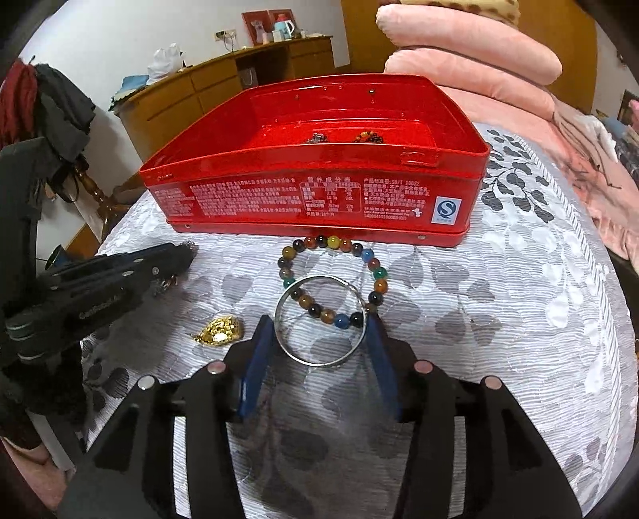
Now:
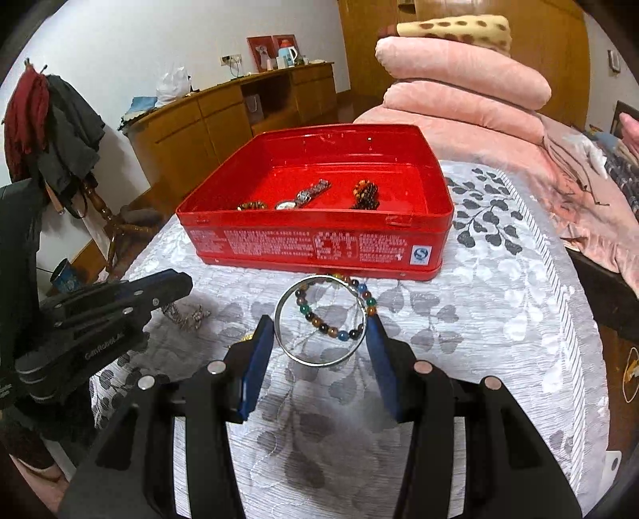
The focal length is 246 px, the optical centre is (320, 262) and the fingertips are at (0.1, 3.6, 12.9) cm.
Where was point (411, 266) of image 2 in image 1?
[433, 226]
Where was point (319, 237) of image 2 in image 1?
[309, 185]
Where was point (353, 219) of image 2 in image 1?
[355, 157]
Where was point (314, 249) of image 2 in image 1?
[303, 202]
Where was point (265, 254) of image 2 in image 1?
[241, 213]
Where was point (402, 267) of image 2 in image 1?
[421, 227]
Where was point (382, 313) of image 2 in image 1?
[395, 288]
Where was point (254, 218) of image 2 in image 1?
[223, 163]
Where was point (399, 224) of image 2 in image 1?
[420, 164]
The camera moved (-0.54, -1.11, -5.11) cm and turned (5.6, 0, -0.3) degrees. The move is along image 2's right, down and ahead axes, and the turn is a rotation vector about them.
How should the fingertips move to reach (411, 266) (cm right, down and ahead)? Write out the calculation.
Same point in image 1: (433, 226)
Lens distortion: too large to triangulate
Estimated depth ≈ 18.7 cm
Right of the camera ≈ 7.3 cm
Down from the camera ≈ 0.4 cm
From the fingertips = (right, down, depth) - fingertips = (7.3, 0.4, 18.7) - (0.1, 3.6, 12.9) = (7.2, -3.2, 5.8) cm
Would closing now pinch that exact spot? no
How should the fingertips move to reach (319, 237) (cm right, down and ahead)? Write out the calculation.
Same point in image 1: (309, 185)
Lens distortion: too large to triangulate
Estimated depth ≈ 18.5 cm
Right of the camera = (x - centre x) × depth / focal length = (319 - 320) × 18.5 / 246 = -0.1 cm
Down from the camera = (y - centre y) × depth / focal length = (237 - 262) × 18.5 / 246 = -1.9 cm
From the fingertips = (right, down, depth) - fingertips = (-0.1, -1.9, 18.5) - (0.1, 3.6, 12.9) = (-0.2, -5.5, 5.6) cm
Would closing now pinch that exact spot? no
